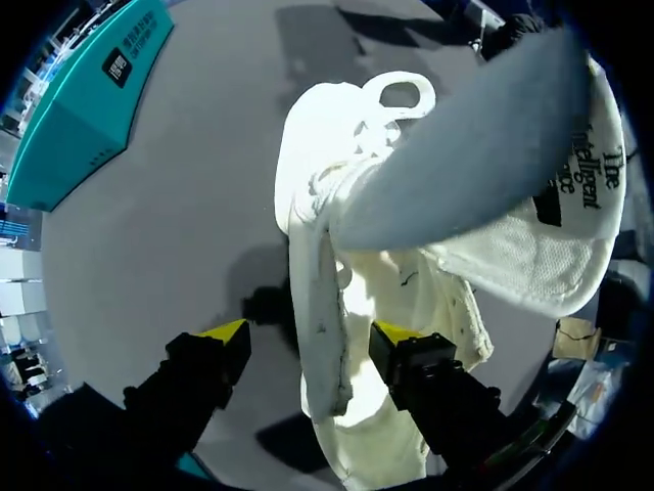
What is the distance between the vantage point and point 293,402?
0.526ft

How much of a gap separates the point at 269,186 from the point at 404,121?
15.2cm

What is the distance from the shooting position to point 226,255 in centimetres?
16.7

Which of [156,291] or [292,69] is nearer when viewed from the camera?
[156,291]

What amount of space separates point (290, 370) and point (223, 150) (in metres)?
0.206

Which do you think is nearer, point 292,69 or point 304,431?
point 304,431

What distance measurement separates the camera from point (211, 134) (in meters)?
0.174

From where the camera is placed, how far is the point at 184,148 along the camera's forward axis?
171 mm

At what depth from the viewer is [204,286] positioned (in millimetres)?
164

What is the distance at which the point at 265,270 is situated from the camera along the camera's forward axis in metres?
0.168

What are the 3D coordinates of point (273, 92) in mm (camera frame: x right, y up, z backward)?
(-48, 158, -180)

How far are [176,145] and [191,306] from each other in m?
0.162

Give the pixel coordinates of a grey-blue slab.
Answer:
[480,153]

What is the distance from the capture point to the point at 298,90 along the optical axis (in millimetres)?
182

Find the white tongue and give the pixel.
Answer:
[552, 266]

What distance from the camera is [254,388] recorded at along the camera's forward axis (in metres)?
0.159

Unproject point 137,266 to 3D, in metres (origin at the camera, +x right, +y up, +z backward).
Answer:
(-0.185, -0.022, -0.161)

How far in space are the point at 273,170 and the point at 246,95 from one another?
0.330 feet
